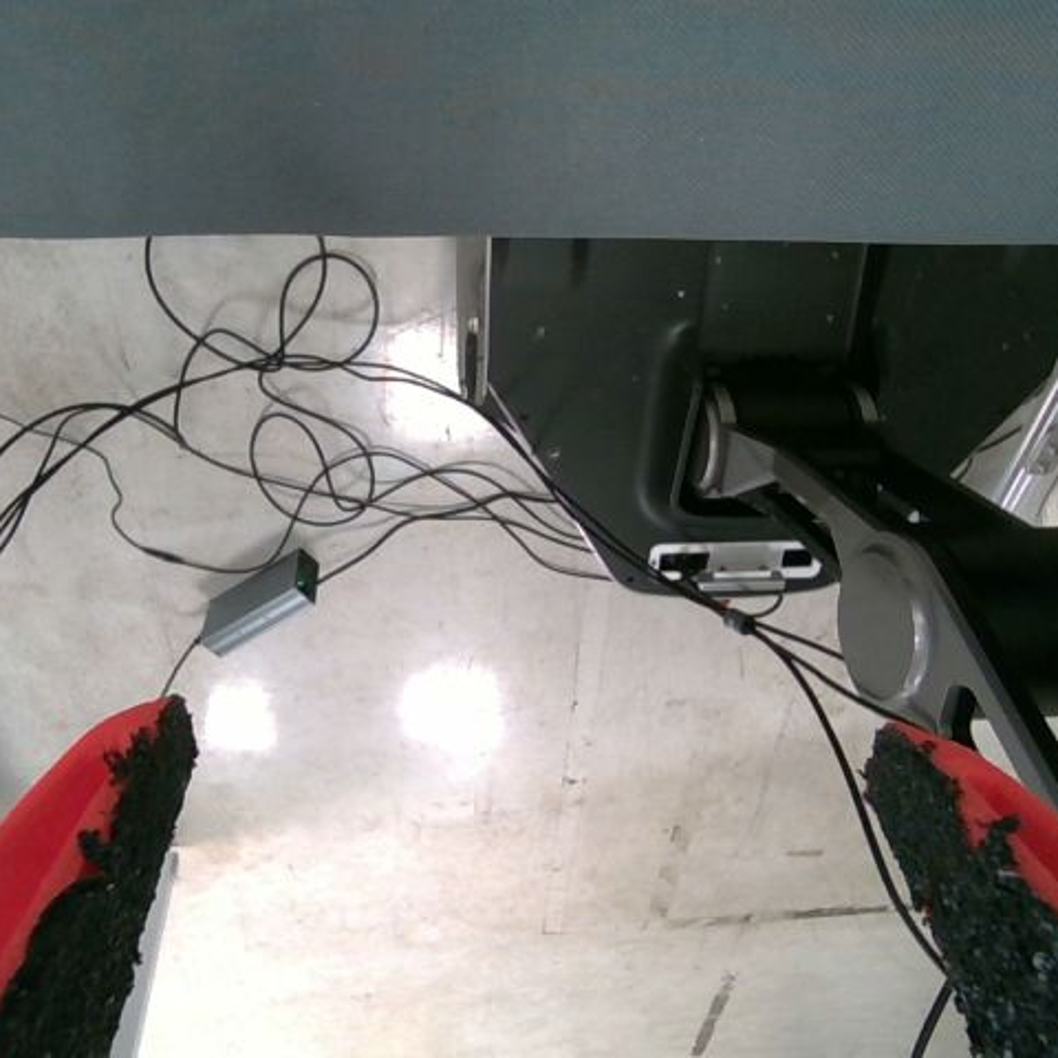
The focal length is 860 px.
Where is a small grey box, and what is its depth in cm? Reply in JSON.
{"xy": [278, 589], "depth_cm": 137.3}
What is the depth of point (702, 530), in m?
1.002
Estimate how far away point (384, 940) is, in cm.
236.9
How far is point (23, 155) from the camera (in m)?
0.191
